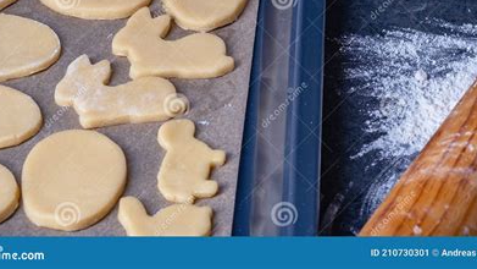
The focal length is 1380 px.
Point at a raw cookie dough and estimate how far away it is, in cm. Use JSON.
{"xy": [116, 97], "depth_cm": 72.2}
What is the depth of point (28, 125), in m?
0.709
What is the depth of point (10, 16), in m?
0.776
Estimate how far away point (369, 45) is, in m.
0.787
